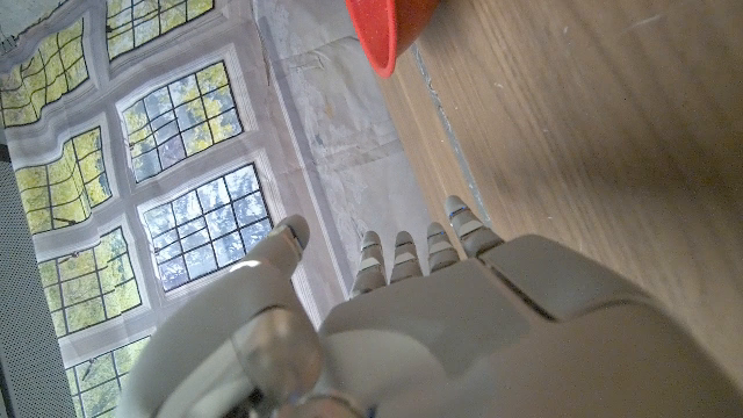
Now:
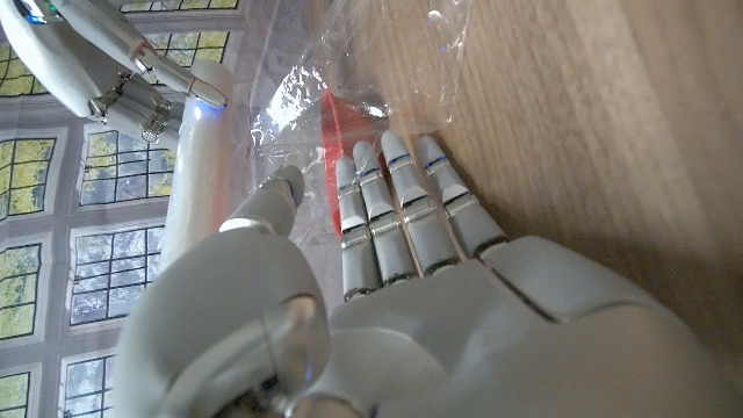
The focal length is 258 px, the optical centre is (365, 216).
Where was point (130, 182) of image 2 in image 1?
[169, 147]
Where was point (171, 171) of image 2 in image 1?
[199, 123]
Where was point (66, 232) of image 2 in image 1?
[135, 211]
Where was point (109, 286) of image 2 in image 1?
[182, 251]
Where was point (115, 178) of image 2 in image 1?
[155, 147]
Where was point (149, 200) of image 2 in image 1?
[189, 159]
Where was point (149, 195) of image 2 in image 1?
[188, 154]
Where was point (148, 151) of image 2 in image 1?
[173, 109]
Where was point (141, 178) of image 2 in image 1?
[176, 139]
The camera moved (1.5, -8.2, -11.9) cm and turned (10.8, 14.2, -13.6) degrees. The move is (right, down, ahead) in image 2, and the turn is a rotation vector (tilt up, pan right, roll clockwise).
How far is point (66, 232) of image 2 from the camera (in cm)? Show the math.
Same point in image 1: (135, 211)
Lens distortion: small
Without the rotation = (135, 211) rotated by (-10.8, -14.2, 13.6) degrees = (-8, 185)
Disparity in x = -8 - 66 = -74 px
Pixels from centre = -8 - 365 = -373 px
Depth = (focal length × move right - pixels from centre × move ahead) / disparity = (258 × 1.5 - (-373) × (-11.9)) / (-74) = (387 - 4438.7) / (-74) = -4051.7 / (-74) = 54.8 cm
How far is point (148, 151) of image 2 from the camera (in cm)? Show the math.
Same point in image 1: (173, 109)
Lens distortion: small, but non-square pixels can throw off triangulation
Estimated depth ≈ 60.8 cm
